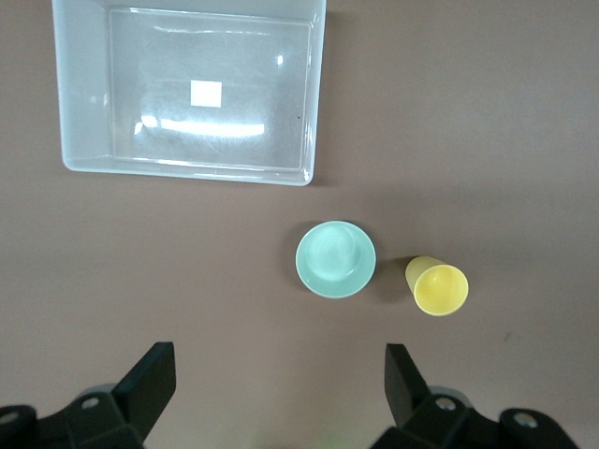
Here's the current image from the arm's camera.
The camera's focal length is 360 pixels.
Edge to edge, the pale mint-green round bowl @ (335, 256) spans 12.3 cm.
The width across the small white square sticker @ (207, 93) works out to 4.5 cm.
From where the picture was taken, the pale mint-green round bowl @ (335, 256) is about 58.8 cm away.
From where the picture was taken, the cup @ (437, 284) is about 54.6 cm away.
